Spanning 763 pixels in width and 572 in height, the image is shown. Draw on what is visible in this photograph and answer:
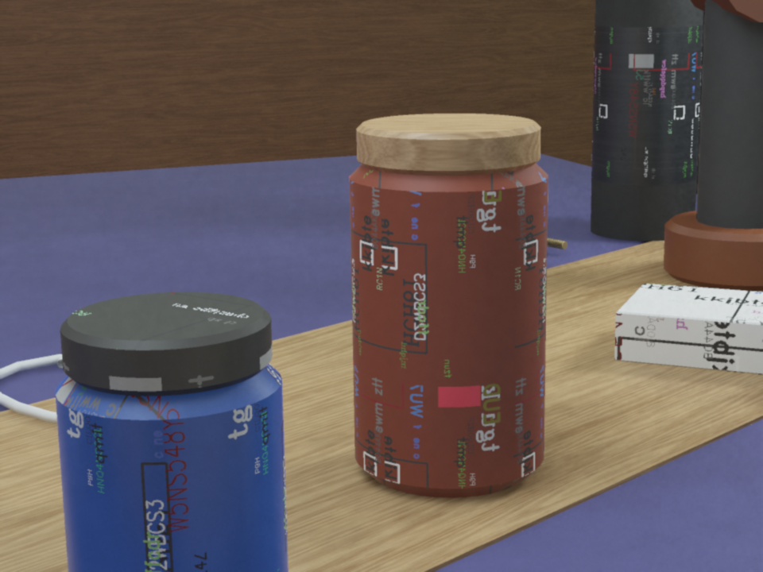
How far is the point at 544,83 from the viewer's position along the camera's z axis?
190.64 inches

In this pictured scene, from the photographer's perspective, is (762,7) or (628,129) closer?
(762,7)

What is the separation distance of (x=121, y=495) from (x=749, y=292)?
44.0cm

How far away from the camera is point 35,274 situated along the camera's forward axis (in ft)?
2.948

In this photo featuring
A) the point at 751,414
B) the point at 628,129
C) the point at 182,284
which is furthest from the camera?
the point at 628,129

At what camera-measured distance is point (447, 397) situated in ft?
1.615

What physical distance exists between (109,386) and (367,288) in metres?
0.163

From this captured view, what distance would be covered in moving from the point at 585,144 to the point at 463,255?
458.1cm

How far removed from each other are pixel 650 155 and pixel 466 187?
507 millimetres

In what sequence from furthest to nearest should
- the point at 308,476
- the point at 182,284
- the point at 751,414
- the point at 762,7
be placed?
the point at 182,284 > the point at 762,7 > the point at 751,414 > the point at 308,476

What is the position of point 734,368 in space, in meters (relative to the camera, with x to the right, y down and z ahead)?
(0.171, 0.040, 0.656)

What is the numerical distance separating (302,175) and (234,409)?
95.9 cm

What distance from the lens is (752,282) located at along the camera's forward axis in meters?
0.813

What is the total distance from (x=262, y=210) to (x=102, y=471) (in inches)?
30.58

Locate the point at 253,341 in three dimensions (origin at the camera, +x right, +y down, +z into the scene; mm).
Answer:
(-34, 15, 363)

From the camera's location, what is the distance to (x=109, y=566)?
1.190 ft

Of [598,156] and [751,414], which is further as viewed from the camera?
[598,156]

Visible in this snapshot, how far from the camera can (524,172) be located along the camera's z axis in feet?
1.608

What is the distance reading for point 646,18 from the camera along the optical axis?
0.934 m

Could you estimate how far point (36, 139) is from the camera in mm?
4069

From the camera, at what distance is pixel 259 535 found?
1.217 feet

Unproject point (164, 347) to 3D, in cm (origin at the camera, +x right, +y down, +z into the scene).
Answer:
(-5.6, 1.6, 34.9)
